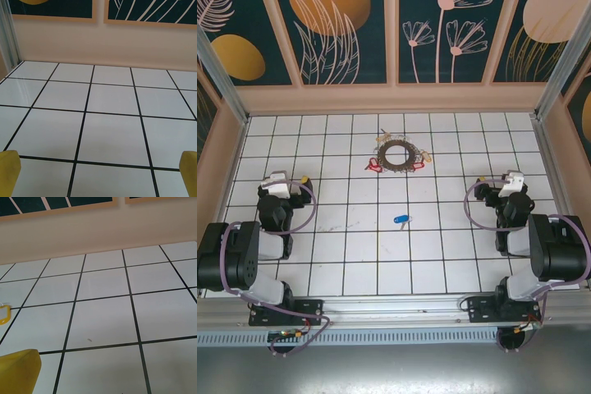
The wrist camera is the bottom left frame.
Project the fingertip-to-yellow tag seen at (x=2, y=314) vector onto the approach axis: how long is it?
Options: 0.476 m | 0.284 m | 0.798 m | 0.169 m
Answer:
0.169 m
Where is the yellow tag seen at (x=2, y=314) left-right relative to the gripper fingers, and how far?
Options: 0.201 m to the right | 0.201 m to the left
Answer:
0.201 m to the left
